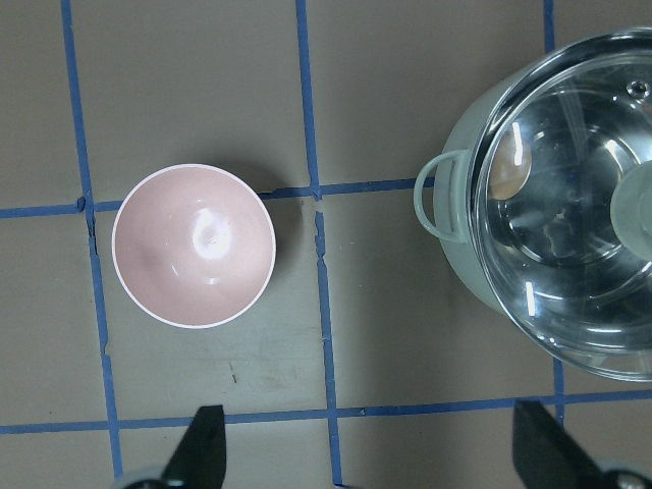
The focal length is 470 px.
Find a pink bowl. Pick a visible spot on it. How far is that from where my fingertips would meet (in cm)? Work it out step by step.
Where the fingertips would meet: pixel (365, 415), depth ≈ 16.0 cm
Pink bowl: pixel (194, 243), depth ≈ 48.5 cm
Forward = object depth - fingertip depth = 48.5 - 16.0 = 32.5 cm
Right of the fingertips ≈ -15.0 cm
Down from the fingertips ≈ -6.0 cm
Distance = √(forward² + right² + down²) = √(32.5² + (-15.0)² + (-6.0)²) = 36.3 cm
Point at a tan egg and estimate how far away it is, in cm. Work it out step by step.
Location: (510, 168)
Edge pixels: (500, 199), (520, 138)
Size in the image = √((520 - 500)² + (199 - 138)²) = 64 px
Real size ≈ 5.7 cm
Depth = focal length × real size / size in the image = 470 × 5.7 / 64 = 41.9 cm
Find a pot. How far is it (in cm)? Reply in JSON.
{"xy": [540, 221], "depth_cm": 44.2}
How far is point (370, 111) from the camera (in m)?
0.477
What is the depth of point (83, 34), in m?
0.479
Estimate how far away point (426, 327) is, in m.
0.492
